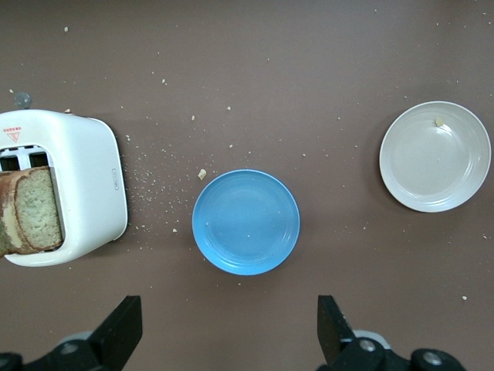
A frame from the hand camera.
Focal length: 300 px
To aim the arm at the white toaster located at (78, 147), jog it 238 millimetres to the left and 99 millimetres up.
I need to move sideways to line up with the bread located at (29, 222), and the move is 260 millimetres to the left.
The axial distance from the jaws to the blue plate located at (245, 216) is 401 millimetres.
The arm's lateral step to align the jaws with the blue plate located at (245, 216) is 2 millimetres to the right.
